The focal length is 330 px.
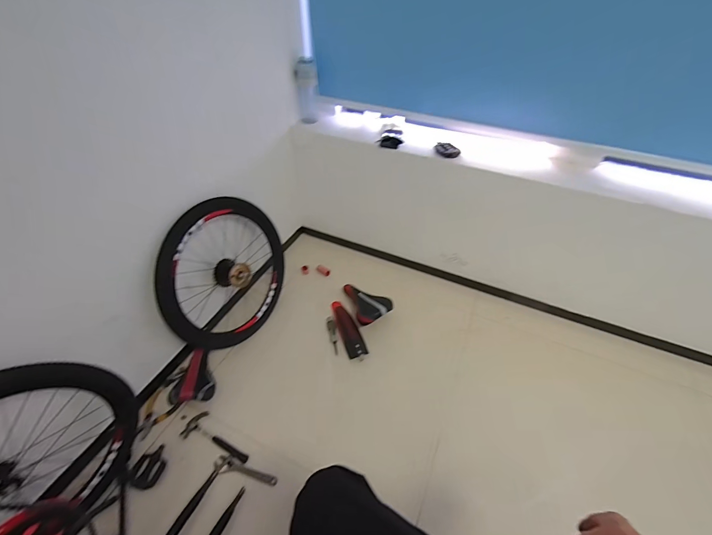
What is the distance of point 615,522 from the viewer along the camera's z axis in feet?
1.56

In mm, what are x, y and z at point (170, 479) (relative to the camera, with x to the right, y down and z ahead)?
(-521, 592, 930)

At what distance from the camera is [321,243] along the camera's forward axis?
1.64m

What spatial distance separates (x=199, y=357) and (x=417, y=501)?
82.4 centimetres

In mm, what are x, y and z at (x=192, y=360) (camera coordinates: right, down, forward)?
(-563, 321, 1145)

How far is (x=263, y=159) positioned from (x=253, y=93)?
0.745ft

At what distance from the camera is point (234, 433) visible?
1030mm

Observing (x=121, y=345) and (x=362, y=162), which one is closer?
(x=121, y=345)

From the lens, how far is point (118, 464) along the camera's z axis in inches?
36.63

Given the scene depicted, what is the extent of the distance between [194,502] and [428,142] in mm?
1396

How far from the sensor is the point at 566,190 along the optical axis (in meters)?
1.23

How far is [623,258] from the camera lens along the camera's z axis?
126.6cm

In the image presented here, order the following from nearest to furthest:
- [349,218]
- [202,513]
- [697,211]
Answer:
[202,513] < [697,211] < [349,218]

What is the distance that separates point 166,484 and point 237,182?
37.56 inches

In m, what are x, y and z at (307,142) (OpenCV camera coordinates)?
(-0.209, -0.534, 1.423)

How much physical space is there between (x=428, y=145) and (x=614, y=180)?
0.66 m

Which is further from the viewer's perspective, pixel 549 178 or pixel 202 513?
pixel 549 178

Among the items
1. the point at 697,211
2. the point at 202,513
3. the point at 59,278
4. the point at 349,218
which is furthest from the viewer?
the point at 349,218

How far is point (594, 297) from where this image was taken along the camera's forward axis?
136.3cm

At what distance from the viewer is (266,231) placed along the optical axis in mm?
1299

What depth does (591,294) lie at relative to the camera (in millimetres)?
1366

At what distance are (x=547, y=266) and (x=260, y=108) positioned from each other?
1301 millimetres
